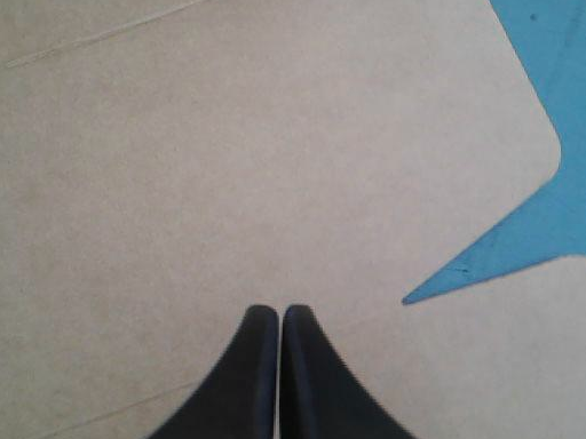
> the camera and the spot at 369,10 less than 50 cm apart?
yes
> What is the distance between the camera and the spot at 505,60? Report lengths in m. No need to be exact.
Depth: 0.29 m.
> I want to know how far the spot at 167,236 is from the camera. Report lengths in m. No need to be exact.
It's about 0.27 m away.
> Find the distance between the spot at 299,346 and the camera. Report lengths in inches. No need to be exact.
The camera is 4 in from the spot at 299,346.
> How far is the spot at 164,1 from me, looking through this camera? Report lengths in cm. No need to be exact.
I'd say 30 cm.
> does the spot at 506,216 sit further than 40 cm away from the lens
no
